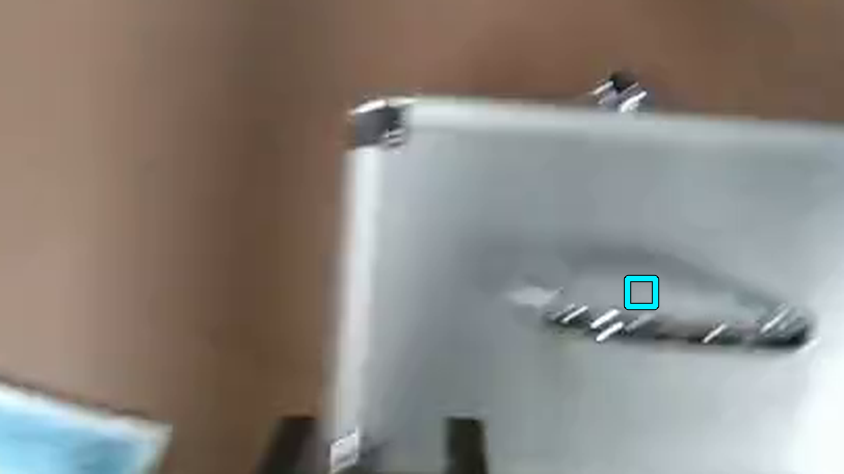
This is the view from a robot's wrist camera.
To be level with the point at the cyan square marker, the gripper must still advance 19.9 centimeters.
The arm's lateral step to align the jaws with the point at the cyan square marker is 9.9 centimeters right.
